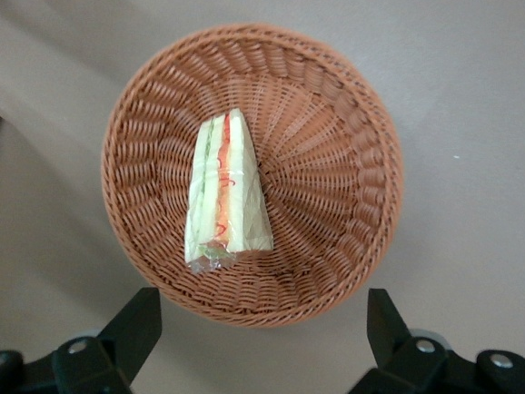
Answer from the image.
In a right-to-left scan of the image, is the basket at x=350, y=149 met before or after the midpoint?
before
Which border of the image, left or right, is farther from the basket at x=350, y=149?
left
